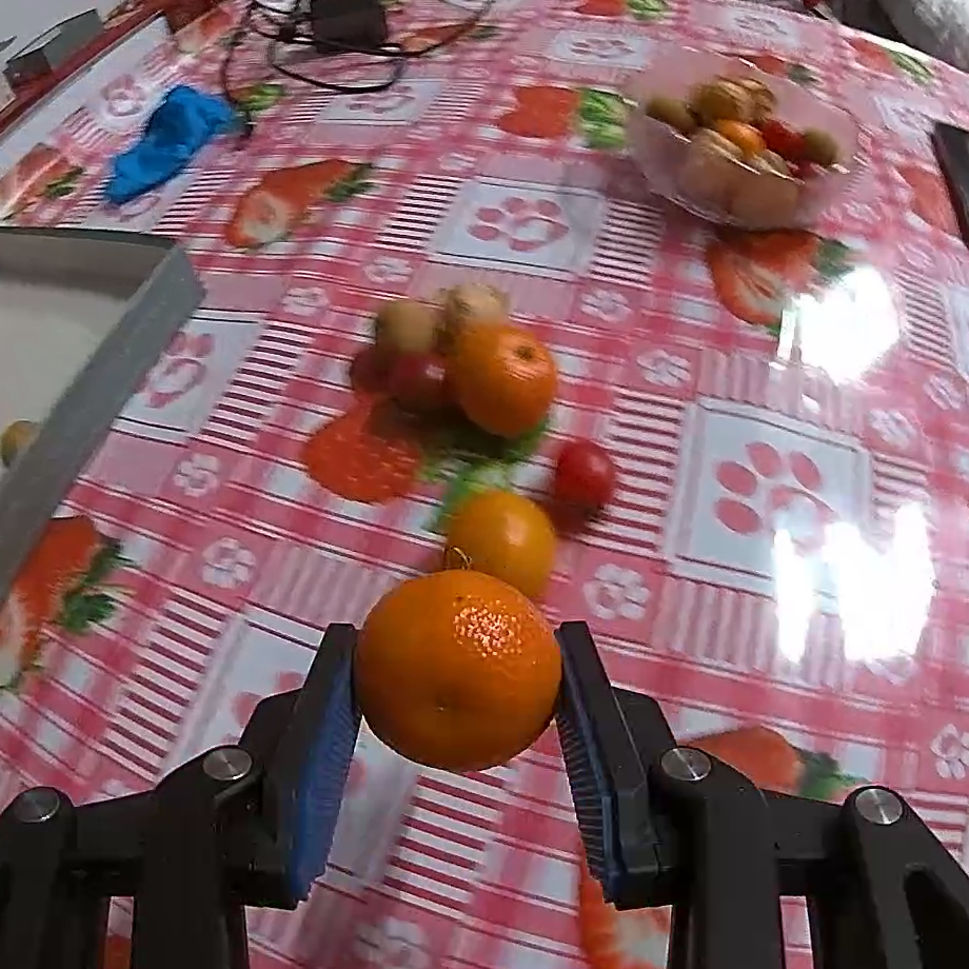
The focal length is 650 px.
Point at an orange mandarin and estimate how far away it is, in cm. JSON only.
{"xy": [457, 680], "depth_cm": 9.5}
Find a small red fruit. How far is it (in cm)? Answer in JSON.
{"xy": [584, 473], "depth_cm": 19.7}
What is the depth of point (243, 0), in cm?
50.4
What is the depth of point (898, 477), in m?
0.202
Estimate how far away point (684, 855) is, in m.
0.065
